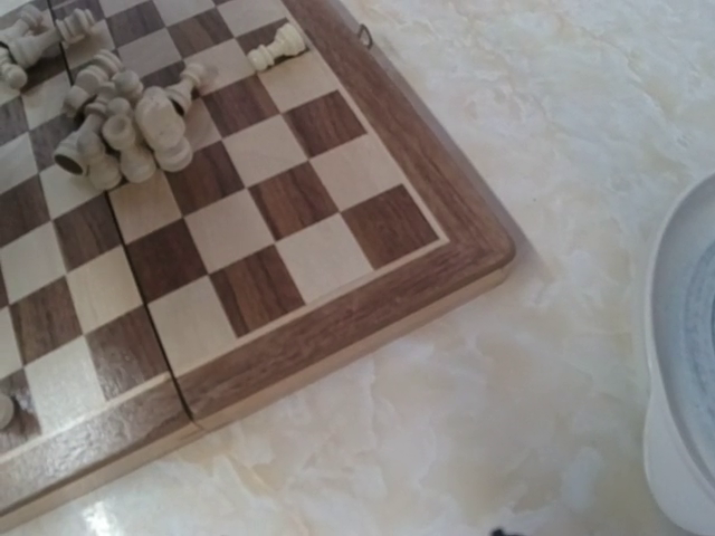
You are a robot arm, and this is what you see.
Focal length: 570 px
Question: Find out if the spot at (450, 95) is farther than 100 millimeters from the camera
(Y/N)
Answer: Y

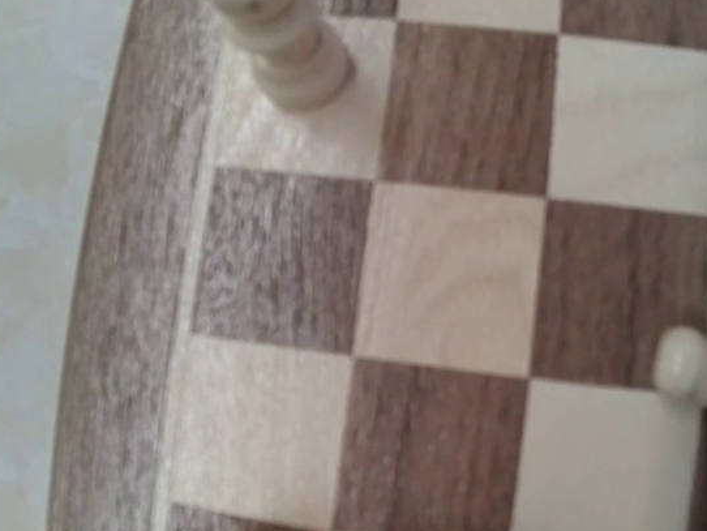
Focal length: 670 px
Question: Find out if the spot at (348, 365) is farther than 50 millimeters from the camera
(Y/N)
Answer: Y

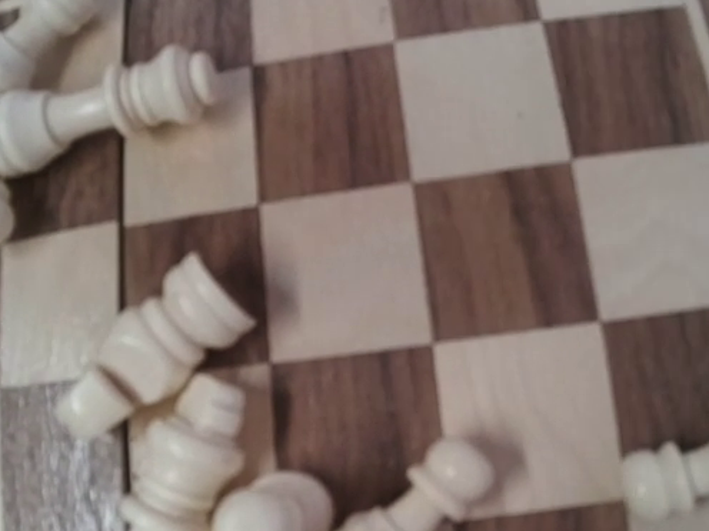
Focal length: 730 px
Question: Find out if the spot at (679, 150) is farther than 200 millimeters from the camera
(Y/N)
Answer: N

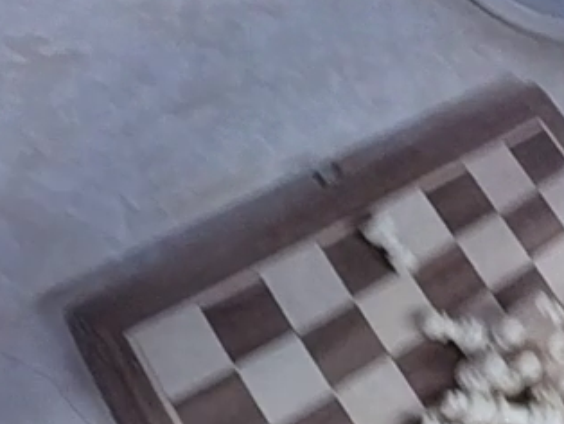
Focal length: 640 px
Question: Find out if the spot at (128, 291) is farther than 100 millimeters from the camera
(Y/N)
Answer: Y

